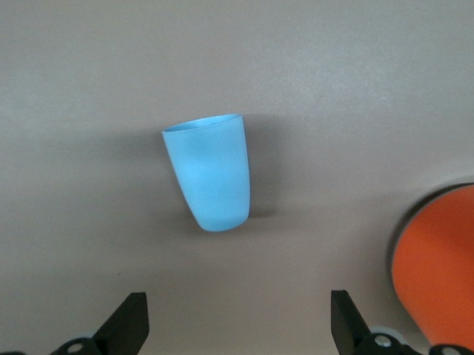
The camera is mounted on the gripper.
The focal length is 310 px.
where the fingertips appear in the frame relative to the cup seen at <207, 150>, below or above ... below
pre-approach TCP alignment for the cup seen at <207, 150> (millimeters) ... 35 to the left, then 75 up
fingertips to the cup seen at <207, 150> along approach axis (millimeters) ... 120
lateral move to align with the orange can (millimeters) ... 171 to the right
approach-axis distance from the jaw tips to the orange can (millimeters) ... 87
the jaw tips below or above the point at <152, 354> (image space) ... above
